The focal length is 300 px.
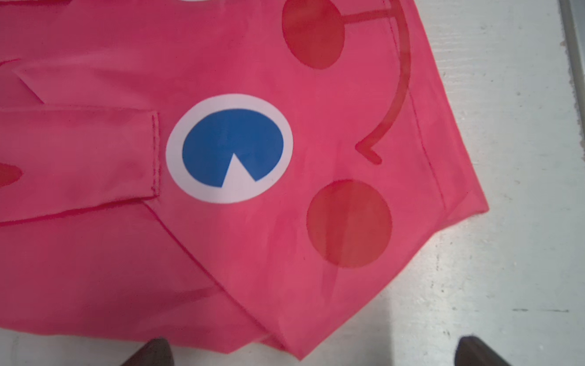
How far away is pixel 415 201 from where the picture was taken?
0.141 metres

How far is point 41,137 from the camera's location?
0.140 metres

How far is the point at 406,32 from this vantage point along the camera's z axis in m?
0.155

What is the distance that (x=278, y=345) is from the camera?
13.5 centimetres

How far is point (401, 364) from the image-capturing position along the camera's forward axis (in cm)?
13.4

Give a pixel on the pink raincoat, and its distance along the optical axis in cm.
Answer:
(239, 67), 15.1 cm

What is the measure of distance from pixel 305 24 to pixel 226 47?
0.044 meters

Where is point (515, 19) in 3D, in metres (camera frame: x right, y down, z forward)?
(0.121, -0.084, 0.158)

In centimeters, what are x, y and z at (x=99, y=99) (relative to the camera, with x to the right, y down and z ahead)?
(-10.0, -4.0, 14.9)

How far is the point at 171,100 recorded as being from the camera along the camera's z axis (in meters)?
0.149

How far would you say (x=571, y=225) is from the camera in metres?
0.142

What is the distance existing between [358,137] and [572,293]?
0.115 m

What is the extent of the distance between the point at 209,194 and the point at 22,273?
9.4cm

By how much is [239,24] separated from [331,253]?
0.397ft

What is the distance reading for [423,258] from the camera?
140mm
